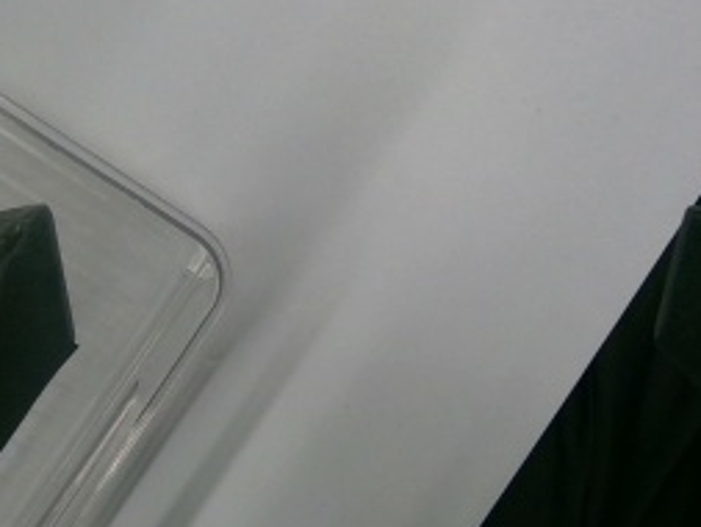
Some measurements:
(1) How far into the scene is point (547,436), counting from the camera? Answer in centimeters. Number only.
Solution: 22.7
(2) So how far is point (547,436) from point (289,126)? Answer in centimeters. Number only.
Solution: 14.8
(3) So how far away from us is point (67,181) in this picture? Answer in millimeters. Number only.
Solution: 167
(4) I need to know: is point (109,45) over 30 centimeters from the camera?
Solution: no
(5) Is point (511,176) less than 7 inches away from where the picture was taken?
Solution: no
